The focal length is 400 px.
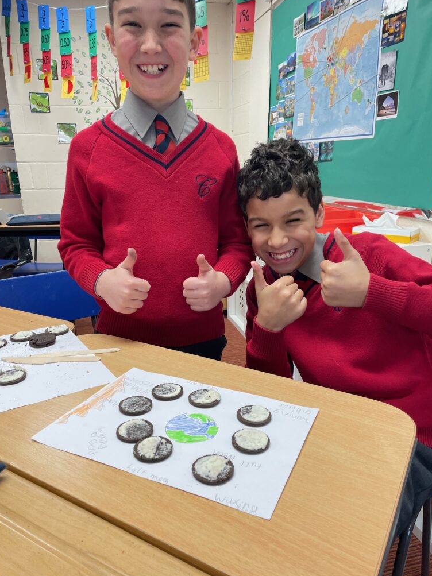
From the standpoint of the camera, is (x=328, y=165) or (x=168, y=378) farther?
(x=328, y=165)

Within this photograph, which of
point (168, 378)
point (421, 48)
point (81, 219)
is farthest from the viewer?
point (421, 48)

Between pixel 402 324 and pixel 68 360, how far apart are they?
2.47ft

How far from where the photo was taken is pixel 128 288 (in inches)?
33.9

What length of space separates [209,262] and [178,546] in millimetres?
675

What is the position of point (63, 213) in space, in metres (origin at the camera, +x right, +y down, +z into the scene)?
(-0.40, -0.20, 1.05)

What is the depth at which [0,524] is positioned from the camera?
0.47 metres

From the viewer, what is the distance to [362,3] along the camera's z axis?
180 cm

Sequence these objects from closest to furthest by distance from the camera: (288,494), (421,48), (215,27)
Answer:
(288,494), (421,48), (215,27)

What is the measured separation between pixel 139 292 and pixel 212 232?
0.27 metres

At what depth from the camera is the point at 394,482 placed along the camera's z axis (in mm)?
519

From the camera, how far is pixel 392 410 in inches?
26.3

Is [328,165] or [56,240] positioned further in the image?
[56,240]

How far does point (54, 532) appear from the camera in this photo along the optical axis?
1.51 feet

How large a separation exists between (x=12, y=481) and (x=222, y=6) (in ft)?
13.5

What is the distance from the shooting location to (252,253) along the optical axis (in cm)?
112

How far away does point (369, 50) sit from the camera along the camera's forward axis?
1.79 metres

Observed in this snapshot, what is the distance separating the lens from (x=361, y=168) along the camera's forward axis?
197 cm

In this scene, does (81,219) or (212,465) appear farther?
(81,219)

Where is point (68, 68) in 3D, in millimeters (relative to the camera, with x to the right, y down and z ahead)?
(-1112, -1660, 3001)

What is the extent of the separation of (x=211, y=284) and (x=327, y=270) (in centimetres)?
26

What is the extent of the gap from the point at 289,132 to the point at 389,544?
2.56m

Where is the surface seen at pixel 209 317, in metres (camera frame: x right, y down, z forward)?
(-0.02, 0.08, 1.07)
